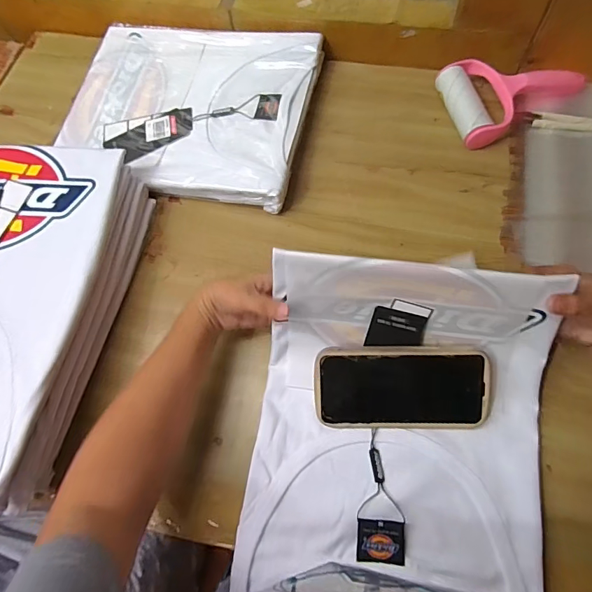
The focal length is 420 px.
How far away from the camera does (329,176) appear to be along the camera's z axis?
1.707 ft

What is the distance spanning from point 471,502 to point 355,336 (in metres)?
0.179

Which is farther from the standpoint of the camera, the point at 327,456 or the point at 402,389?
the point at 402,389

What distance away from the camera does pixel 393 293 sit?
14.41 inches

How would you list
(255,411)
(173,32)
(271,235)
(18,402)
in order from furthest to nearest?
(173,32) > (271,235) > (255,411) > (18,402)

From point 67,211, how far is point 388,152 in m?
0.389

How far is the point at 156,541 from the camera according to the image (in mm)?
970

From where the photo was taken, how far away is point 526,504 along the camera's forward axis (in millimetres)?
377

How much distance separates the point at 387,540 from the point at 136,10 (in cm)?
73.6

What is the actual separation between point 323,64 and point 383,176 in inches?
8.35

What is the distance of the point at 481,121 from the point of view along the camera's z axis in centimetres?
47.2

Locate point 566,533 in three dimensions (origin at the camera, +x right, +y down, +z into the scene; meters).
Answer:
(0.241, 0.208, 0.377)

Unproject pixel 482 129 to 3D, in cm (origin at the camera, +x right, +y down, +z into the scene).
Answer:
(22.8, -20.4, 47.2)

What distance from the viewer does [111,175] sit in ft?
1.535

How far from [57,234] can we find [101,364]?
0.477 feet

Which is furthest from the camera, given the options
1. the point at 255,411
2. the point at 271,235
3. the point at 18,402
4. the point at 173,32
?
the point at 173,32

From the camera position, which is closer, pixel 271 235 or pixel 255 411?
pixel 255 411

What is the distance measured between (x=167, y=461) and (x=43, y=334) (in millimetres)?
164

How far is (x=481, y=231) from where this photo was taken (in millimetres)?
470

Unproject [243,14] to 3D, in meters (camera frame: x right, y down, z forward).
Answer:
(-0.073, -0.401, 0.556)

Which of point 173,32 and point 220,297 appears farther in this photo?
point 173,32

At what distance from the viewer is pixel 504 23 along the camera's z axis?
0.470m

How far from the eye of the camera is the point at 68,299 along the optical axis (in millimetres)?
423
